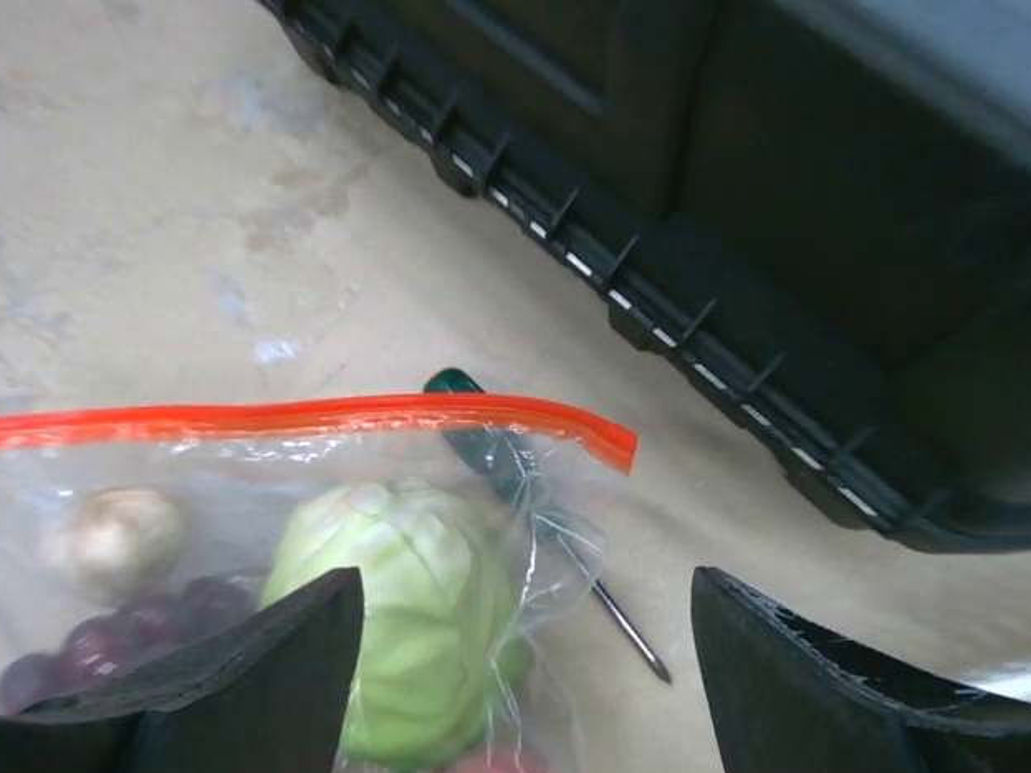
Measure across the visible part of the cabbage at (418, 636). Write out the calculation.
True size ≈ 9.3 cm
Endpoints: (336, 489), (476, 738)
Apparent size = √((476 - 336)² + (738 - 489)²) = 286 px
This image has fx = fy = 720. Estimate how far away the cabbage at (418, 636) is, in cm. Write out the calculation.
Depth = focal length × true size / apparent size = 720 × 9.3 / 286 = 23.4 cm
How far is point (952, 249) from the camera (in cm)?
14.2
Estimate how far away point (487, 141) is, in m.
0.238
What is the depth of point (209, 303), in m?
0.360
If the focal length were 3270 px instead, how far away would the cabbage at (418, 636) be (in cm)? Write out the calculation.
Depth = focal length × true size / apparent size = 3270 × 9.3 / 286 = 106.3 cm
